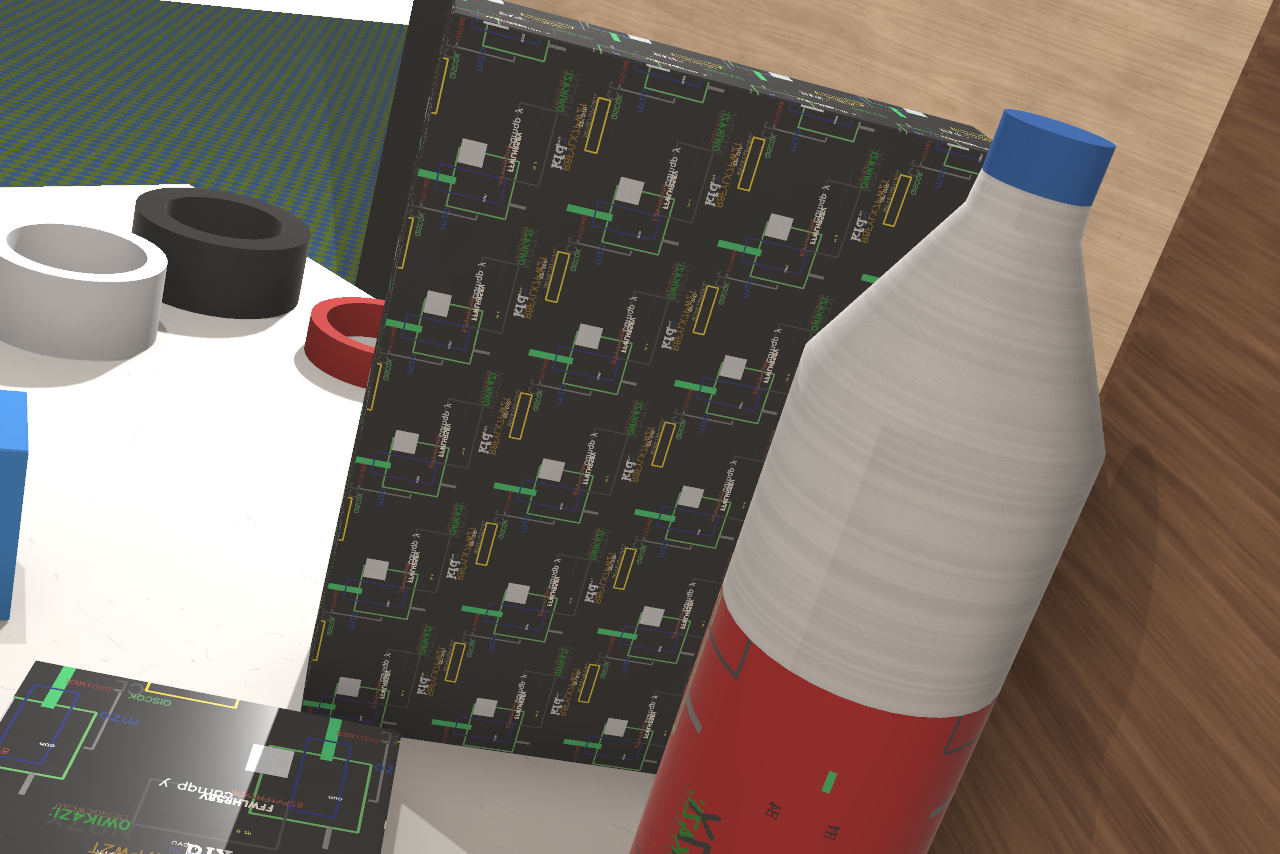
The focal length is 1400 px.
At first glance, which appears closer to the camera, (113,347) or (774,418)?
(774,418)

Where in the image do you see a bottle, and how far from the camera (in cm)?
[900,530], 36.2 cm

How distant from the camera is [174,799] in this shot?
1.519 ft

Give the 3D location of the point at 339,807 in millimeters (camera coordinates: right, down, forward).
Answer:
(-104, 131, 481)

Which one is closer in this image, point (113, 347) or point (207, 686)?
point (207, 686)

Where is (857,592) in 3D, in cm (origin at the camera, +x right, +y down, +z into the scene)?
(5.8, 4.4, 37.2)

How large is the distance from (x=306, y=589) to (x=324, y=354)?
25.1 centimetres

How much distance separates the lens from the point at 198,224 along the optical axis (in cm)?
95.3

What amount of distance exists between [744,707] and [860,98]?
244 mm

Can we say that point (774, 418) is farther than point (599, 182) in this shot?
Yes

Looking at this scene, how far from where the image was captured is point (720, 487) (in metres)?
0.531

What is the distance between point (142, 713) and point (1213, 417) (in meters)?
0.368

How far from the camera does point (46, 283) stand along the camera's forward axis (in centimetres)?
76.2

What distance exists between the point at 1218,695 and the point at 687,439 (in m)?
0.230

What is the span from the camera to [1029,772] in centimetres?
40.3

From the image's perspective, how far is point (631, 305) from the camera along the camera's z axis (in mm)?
495

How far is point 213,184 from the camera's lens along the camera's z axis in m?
3.486

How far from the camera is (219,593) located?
2.029ft
